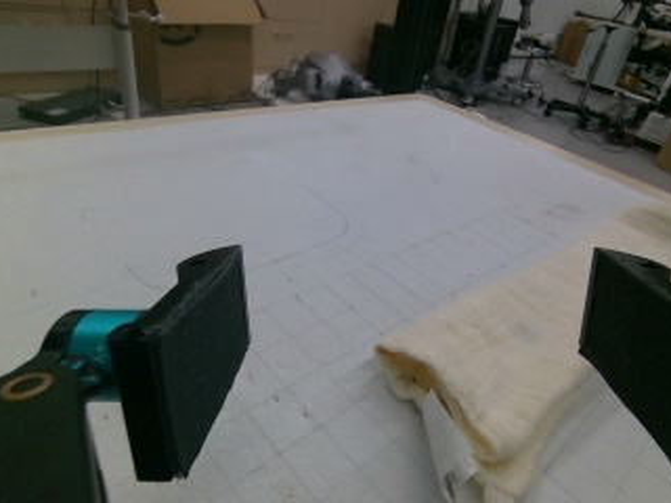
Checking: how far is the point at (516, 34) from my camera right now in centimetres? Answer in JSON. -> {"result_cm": 341.3}
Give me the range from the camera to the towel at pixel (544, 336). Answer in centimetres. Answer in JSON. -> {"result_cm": 22.3}
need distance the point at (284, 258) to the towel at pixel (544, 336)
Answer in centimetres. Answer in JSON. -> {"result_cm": 15.2}
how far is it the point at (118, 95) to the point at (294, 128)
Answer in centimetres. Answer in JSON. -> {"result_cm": 203.1}
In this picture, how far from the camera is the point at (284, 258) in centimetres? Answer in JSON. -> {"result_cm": 27.9}
